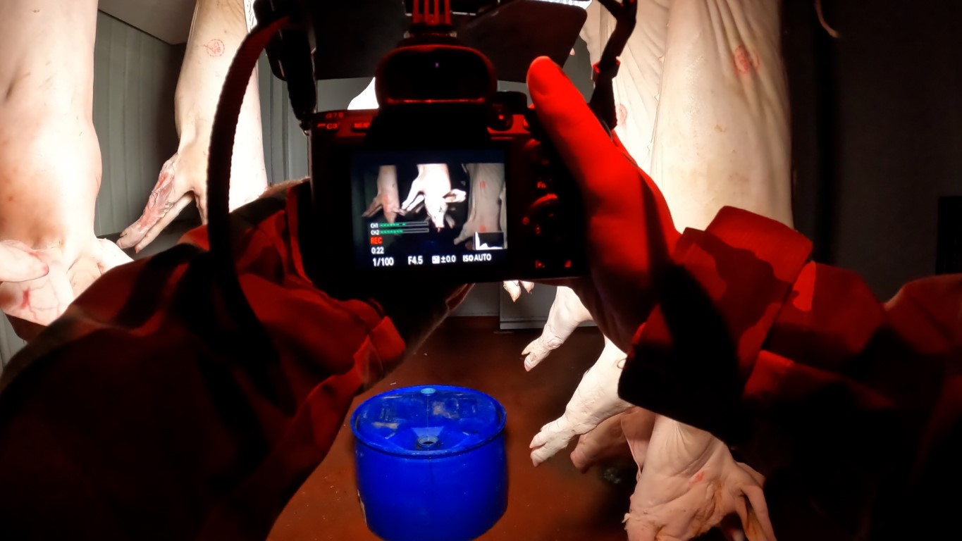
<question>Any idea how far the camera rear display seen at (429, 208) is from the black camera strap loop seen at (224, 179)?</question>
<answer>0.081 meters</answer>
<question>What's the spatial distance between the camera body seen at (442, 177) and pixel (905, 430)?</question>
<answer>0.190 meters</answer>
<question>How far away does the camera rear display seen at (429, 208) sit from the point where this was shot?</question>
<answer>0.250 meters</answer>
<question>From where this photo was taken, how far away is the camera body seen at (442, 177)?</question>
<answer>0.249 meters</answer>
<question>Quick one: pixel (905, 430) or pixel (475, 201), which is farther out from the camera?</question>
<answer>pixel (475, 201)</answer>
